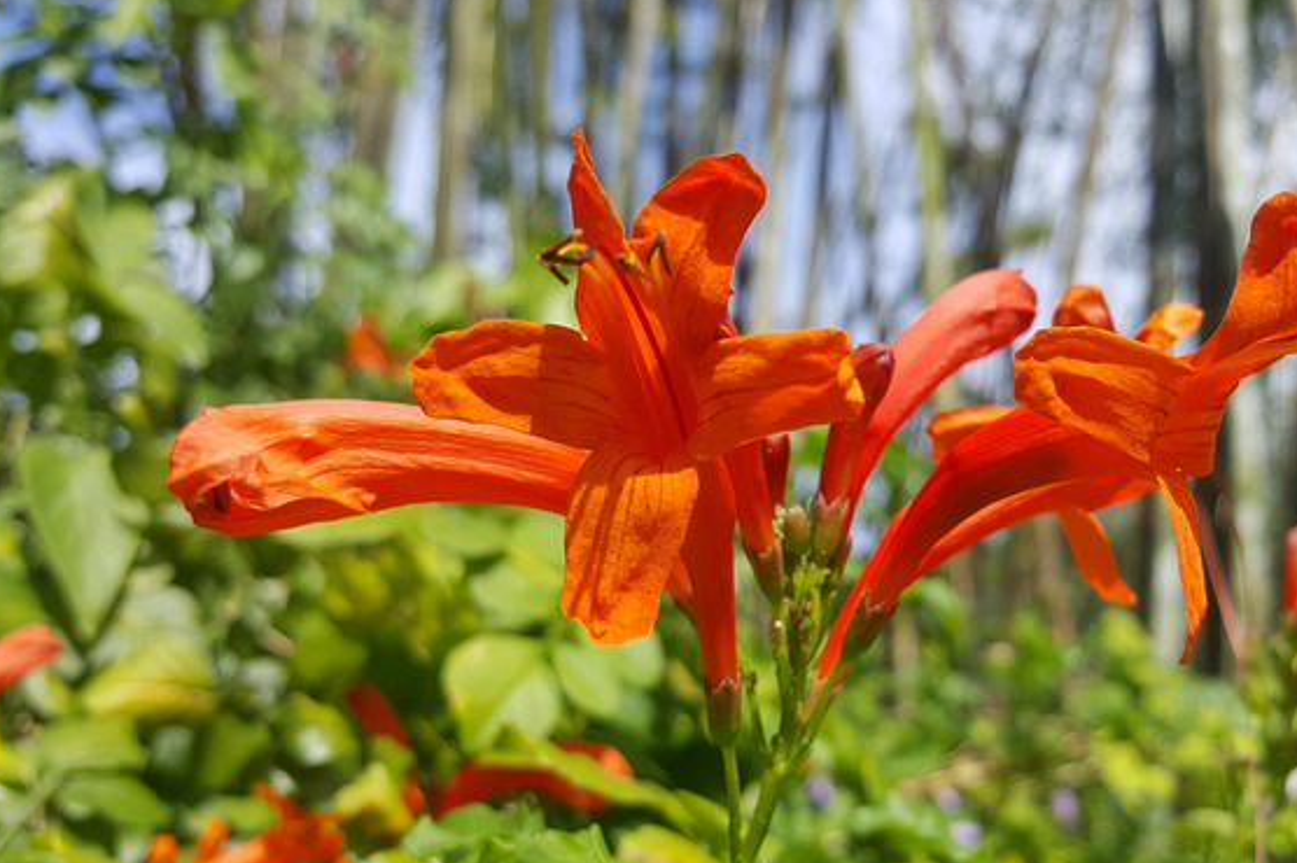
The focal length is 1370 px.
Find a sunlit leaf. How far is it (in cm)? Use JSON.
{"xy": [78, 523], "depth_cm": 26.5}
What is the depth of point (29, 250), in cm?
28.2
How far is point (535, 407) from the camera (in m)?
0.173
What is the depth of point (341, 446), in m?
0.174
